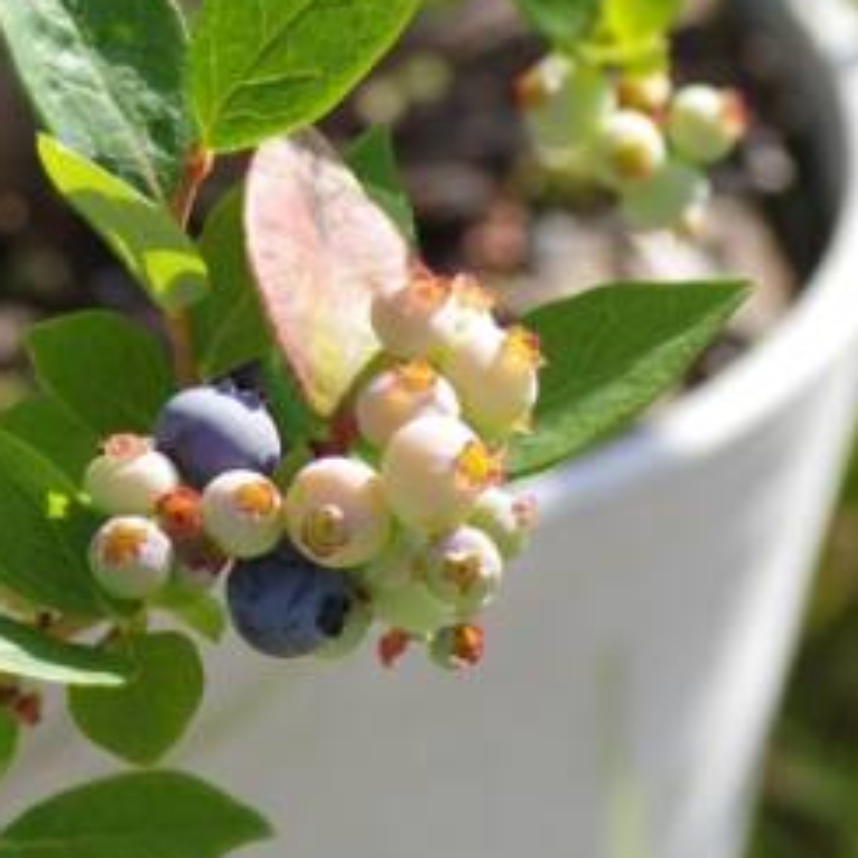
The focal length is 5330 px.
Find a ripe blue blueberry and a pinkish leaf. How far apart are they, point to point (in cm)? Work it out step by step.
Ripe blue blueberry: at (218, 432), depth ≈ 56.2 cm
Pinkish leaf: at (320, 260), depth ≈ 56.9 cm
Offset in the image plane ≈ 2.1 cm
Depth offset = 56.9 - 56.2 = 0.7 cm
Straight-line distance = sqrt(offset in the image plane^2 + depth offset^2) = sqrt(2.1^2 + 0.7^2) = 2.2 cm
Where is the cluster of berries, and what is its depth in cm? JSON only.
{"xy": [344, 499], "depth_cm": 54.3}
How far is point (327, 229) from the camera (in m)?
0.574
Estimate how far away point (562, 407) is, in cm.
59.9
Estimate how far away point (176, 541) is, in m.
0.564
